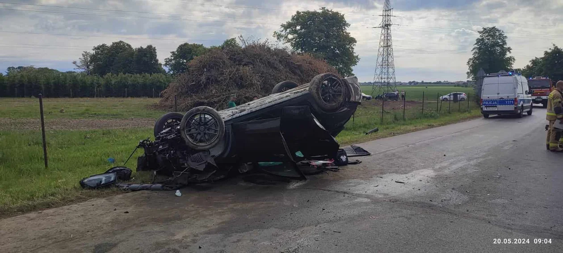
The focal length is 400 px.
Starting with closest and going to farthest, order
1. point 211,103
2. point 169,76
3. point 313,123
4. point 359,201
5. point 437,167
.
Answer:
point 359,201 < point 313,123 < point 437,167 < point 211,103 < point 169,76

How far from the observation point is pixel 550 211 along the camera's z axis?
5.24m

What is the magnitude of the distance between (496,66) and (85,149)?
1864 inches

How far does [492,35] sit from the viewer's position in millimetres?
46188

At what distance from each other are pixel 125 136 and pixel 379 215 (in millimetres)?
9838

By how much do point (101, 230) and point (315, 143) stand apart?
152 inches

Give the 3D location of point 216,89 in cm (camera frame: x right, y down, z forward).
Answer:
(-422, -242, 2597)

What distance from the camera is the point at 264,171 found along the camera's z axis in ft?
23.3

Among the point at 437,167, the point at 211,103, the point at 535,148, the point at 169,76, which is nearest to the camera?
the point at 437,167

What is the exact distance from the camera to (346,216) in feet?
16.7

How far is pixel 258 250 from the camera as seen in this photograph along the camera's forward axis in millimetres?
4070

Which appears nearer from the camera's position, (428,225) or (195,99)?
(428,225)

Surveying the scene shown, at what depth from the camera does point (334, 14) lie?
160ft

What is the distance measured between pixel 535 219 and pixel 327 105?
3.64 meters

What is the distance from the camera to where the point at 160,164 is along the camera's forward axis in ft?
23.8

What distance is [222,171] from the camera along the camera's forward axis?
23.8 ft

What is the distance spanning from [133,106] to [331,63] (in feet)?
79.7

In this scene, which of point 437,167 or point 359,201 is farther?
point 437,167

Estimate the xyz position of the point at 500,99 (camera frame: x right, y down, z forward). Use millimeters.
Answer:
(11328, -1412, 20578)

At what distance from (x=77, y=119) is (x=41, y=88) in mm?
32464

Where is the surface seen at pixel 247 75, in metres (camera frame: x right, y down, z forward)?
(-2.23, -3.36, 25.95)

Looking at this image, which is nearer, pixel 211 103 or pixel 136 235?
pixel 136 235

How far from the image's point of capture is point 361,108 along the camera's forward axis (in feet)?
106
